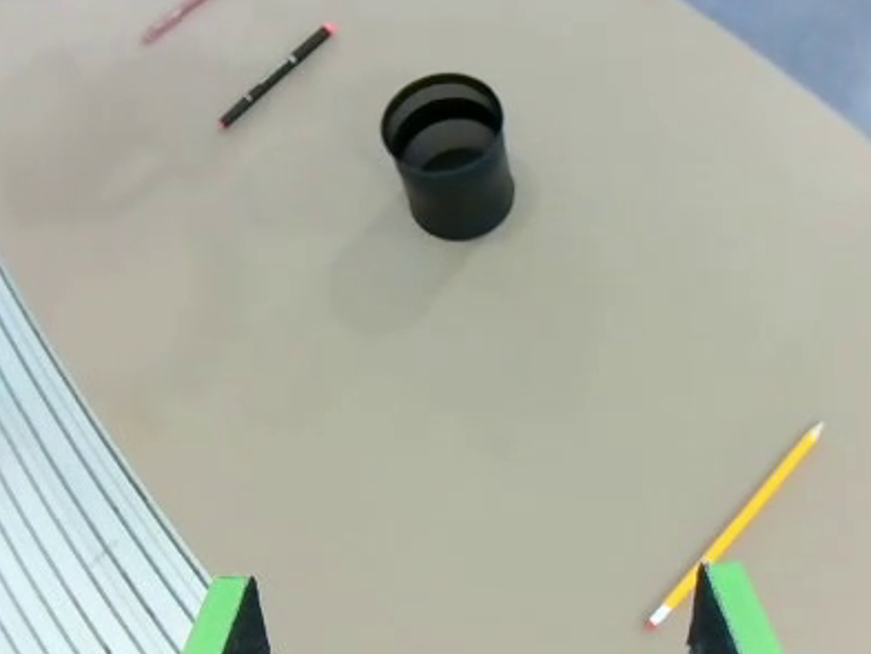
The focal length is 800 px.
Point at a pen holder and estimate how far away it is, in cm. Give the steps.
Location: (444, 129)
Edges: (435, 77), (459, 237)
Size in the image = sqrt((459 - 435)**2 + (237 - 77)**2) = 162 px
Actual size ~ 11.7 cm
Distance = focal length * actual size / size in the image = 800 * 11.7 / 162 = 57.8 cm
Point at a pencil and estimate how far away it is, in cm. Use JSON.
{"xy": [803, 446], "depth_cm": 51.4}
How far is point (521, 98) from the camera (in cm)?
63.1
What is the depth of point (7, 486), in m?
0.728
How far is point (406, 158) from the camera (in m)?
0.568
